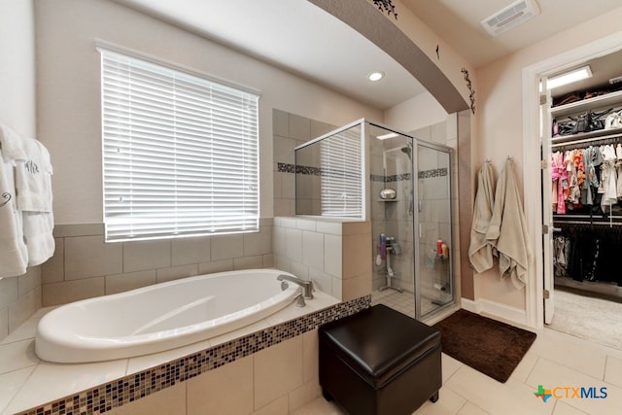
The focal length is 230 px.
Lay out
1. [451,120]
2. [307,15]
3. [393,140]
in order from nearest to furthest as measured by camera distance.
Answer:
[307,15]
[393,140]
[451,120]

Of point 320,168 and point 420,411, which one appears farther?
point 320,168

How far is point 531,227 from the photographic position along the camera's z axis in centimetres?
200

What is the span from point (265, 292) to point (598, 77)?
13.3ft

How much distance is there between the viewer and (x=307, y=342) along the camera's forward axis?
1.29m

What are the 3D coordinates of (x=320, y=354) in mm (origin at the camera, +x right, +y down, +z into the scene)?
(54, 853, 1313)

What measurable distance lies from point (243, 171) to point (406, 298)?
1.95 m

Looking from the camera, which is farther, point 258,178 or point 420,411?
point 258,178

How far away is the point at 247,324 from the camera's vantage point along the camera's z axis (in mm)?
1155

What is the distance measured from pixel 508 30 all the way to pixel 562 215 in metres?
2.49

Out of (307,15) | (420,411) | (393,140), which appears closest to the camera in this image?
(420,411)

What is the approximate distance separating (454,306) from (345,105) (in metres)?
2.58

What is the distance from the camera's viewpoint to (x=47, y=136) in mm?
1385

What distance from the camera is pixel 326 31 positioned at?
1.80 m

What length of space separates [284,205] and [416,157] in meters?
1.37

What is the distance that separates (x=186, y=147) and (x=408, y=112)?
262 cm

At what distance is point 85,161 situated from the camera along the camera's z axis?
4.85 ft

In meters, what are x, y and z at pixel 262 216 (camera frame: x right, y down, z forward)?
(-0.47, 0.09, 2.20)

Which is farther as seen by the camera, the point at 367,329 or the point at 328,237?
the point at 328,237

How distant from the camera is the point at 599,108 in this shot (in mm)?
2697

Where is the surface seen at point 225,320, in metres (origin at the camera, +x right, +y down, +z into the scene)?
(-0.42, 0.56, 1.12)

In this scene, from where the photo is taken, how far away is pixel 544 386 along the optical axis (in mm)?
1385

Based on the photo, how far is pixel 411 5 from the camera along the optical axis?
60.2 inches
